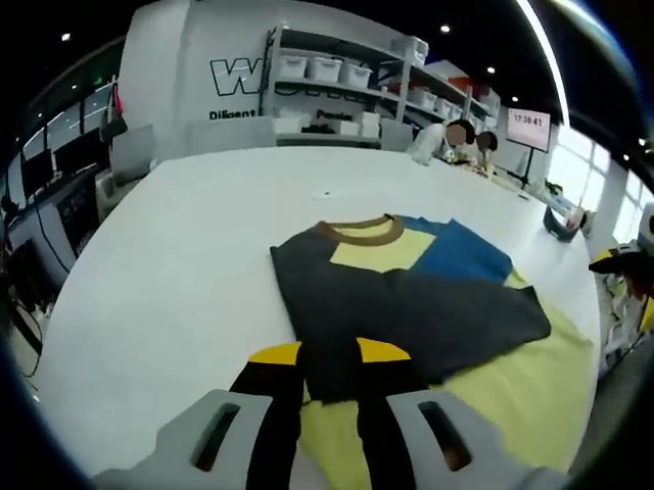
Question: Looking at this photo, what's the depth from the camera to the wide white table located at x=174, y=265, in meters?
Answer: 0.202 meters

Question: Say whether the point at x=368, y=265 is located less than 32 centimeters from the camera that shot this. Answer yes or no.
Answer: yes

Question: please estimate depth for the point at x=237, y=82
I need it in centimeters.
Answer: 169.1 centimeters

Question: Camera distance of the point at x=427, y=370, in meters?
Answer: 0.131 meters

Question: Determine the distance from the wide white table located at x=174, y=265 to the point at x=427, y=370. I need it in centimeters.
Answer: 27.2 centimeters

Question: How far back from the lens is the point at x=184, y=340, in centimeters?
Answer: 13.4 centimeters

